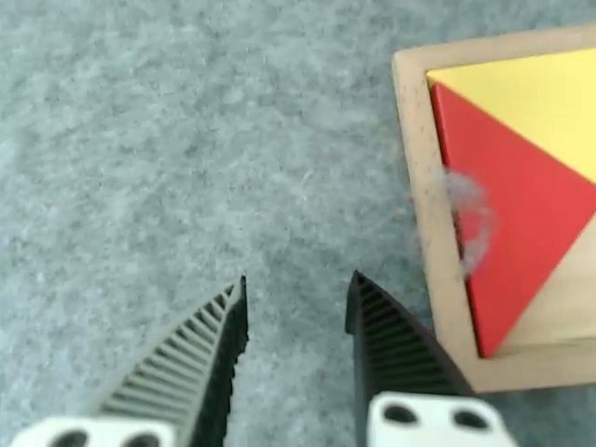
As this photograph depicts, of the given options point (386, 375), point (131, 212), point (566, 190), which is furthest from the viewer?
point (131, 212)

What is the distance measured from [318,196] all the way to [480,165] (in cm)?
5.7

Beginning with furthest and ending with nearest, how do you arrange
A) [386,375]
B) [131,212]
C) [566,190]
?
[131,212] > [566,190] > [386,375]

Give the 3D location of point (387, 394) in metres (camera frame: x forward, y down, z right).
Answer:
(0.084, 0.034, 0.018)

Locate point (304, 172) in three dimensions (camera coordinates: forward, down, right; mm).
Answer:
(160, -20, 3)

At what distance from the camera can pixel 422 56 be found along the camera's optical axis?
0.155 meters

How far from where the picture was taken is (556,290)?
14.0cm

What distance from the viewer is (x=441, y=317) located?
138 mm

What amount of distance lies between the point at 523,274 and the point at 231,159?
0.111 metres

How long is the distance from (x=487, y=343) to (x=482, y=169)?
0.057 m

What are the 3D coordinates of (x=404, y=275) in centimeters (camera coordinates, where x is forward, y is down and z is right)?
(15.0, 1.8, 3.9)

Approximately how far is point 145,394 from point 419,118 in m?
0.122

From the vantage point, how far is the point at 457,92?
5.91 inches

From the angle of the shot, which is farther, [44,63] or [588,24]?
[44,63]

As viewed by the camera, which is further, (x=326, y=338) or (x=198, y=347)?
(x=326, y=338)

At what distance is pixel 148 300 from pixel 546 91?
6.34 inches

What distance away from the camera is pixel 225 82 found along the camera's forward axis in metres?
0.170

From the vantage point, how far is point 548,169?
142mm

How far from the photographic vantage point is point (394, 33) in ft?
0.546

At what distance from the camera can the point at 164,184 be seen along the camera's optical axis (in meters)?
0.165

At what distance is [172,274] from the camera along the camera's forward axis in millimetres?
158

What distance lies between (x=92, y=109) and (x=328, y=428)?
0.153 m
